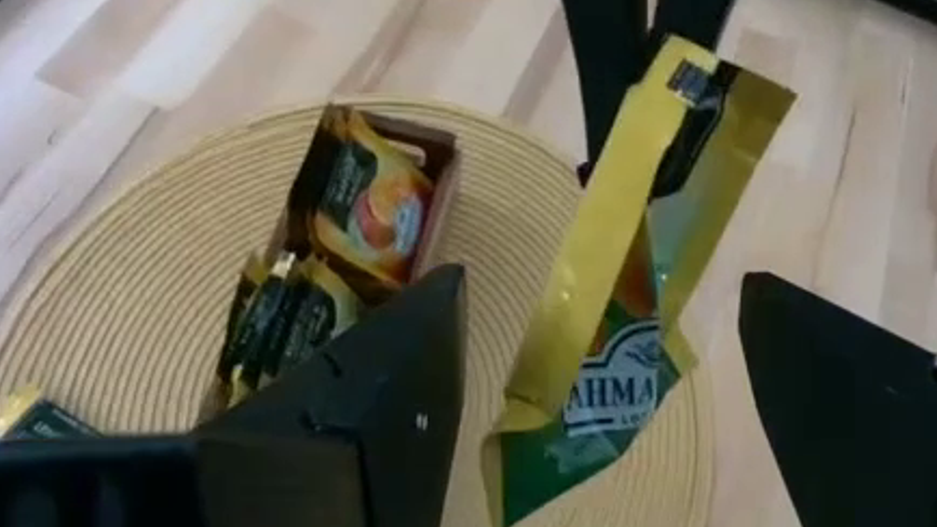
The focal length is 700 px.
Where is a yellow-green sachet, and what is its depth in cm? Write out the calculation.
Pixel: (603, 357)
Edge pixels: (547, 501), (726, 63)
Span in pixels = √((726 − 547)² + (501 − 63)²) = 473 px
Physical span ≈ 7.2 cm
Depth = focal length × physical span / span in pixels = 700 × 7.2 / 473 = 10.7 cm
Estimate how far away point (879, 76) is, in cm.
52.2
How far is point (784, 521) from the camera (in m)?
0.36
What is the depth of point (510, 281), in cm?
40.1
